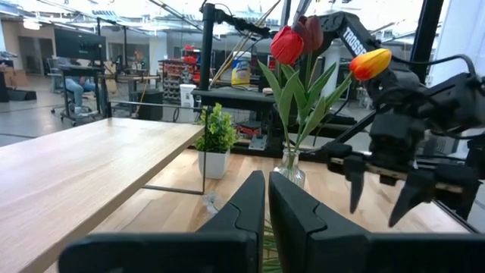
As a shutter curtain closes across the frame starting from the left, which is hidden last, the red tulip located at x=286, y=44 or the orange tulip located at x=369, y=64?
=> the orange tulip
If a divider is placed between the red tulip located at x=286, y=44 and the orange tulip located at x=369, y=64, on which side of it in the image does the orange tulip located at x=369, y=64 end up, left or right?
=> right
